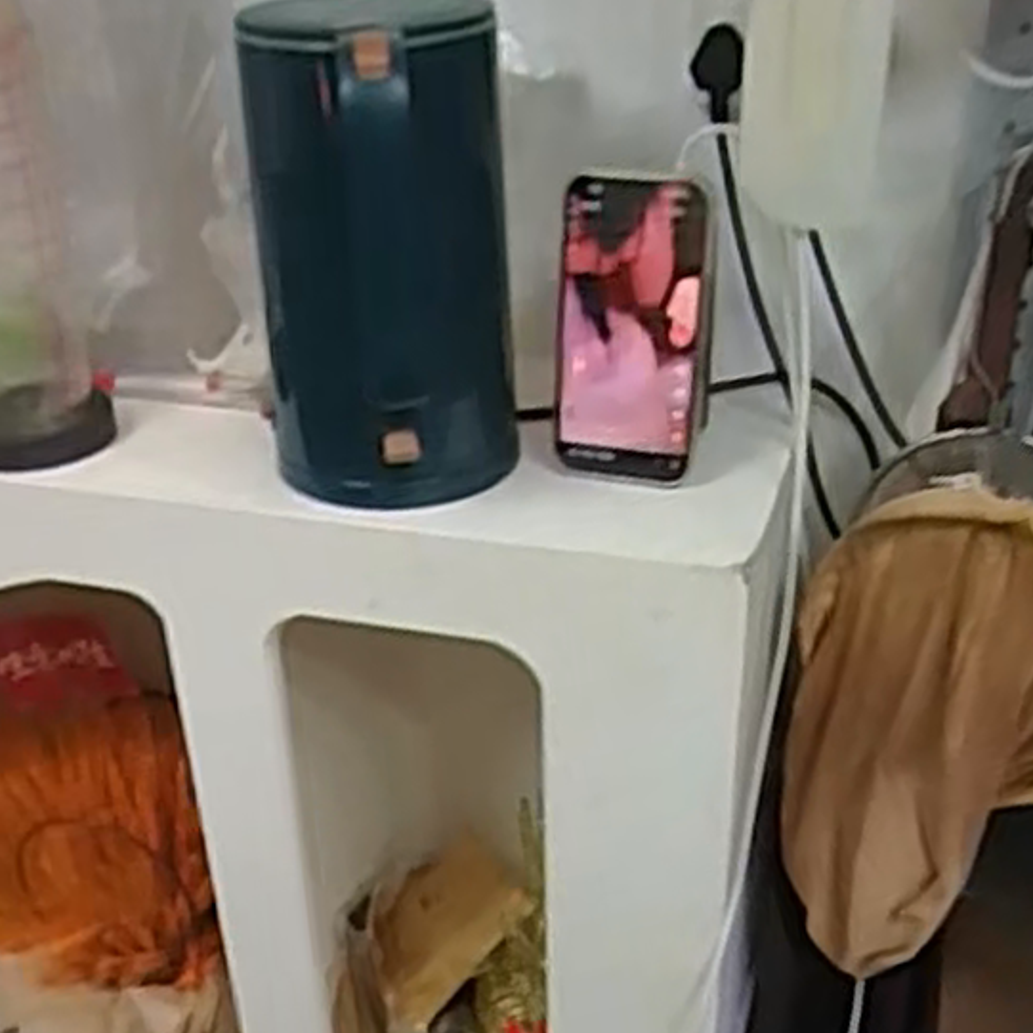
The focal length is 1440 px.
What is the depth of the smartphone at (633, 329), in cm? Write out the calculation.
Edge pixels: (639, 176), (629, 478)
True span across the view: about 15.9 cm
Apparent span = sqrt((639 - 629)^2 + (478 - 176)^2) = 302 px
Distance = focal length * true span / apparent span = 1440 * 15.9 / 302 = 75.8 cm
